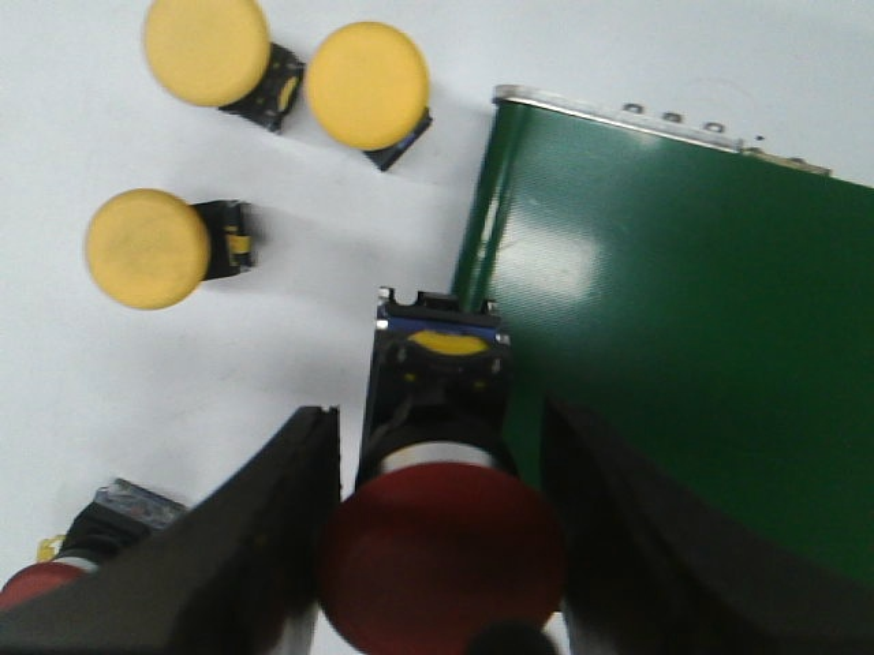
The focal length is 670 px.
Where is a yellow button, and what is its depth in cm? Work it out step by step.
Position in the image: (365, 81)
Opposite edges: (324, 41), (412, 129)
Size in the image = sqrt((412 - 324)**2 + (129 - 41)**2) = 124 px
Physical size ~ 3.7 cm
Distance = focal length * physical size / size in the image = 670 * 3.7 / 124 = 20.0 cm
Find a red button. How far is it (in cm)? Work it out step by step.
Position in the image: (441, 551)
Opposite edges: (320, 559), (566, 559)
Size in the image = 566 - 320 = 246 px
Physical size ~ 3.7 cm
Distance = focal length * physical size / size in the image = 670 * 3.7 / 246 = 10.1 cm
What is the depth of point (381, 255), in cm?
28.7
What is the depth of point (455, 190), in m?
0.284
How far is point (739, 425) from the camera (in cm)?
23.0
